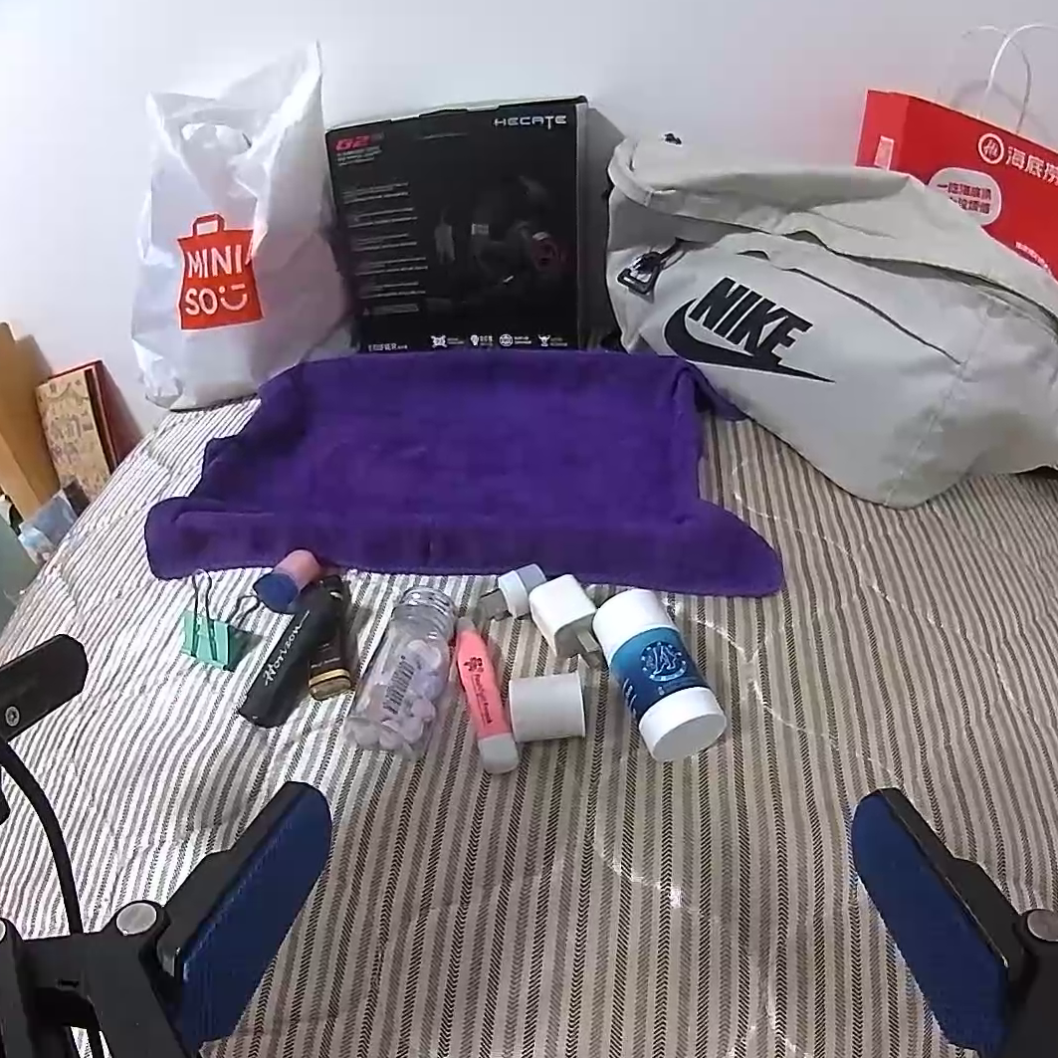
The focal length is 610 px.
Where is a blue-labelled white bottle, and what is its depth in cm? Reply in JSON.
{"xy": [671, 702], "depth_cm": 24.9}
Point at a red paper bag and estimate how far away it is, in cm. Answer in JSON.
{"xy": [1030, 194], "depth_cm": 31.8}
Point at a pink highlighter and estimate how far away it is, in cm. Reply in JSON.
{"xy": [500, 755], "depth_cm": 25.7}
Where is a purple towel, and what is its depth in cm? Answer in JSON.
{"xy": [450, 459], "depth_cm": 40.8}
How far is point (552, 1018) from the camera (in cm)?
19.3
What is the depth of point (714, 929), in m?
0.216
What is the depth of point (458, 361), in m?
0.451
